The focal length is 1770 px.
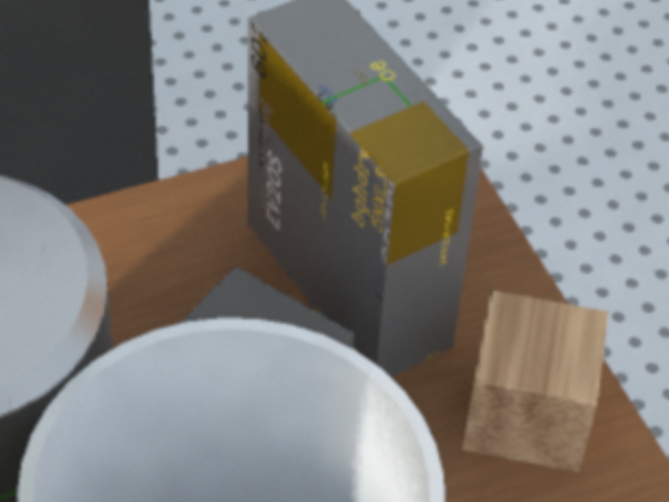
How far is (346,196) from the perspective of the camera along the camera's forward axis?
471 millimetres

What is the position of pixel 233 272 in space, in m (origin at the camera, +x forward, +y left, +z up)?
(0.496, 0.028, -0.006)

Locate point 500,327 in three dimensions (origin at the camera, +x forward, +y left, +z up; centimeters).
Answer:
(48.2, -4.5, -2.1)

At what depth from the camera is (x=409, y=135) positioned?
453mm

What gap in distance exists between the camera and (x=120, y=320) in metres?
0.519

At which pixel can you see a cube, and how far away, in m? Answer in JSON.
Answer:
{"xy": [537, 381], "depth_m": 0.470}

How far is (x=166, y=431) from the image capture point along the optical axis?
1.351 feet

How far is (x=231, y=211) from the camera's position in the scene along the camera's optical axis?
1.802 feet

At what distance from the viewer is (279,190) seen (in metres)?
0.511

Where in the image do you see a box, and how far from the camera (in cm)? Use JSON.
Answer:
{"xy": [359, 179], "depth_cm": 46.0}

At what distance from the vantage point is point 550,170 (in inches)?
59.00

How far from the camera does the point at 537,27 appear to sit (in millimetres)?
1616
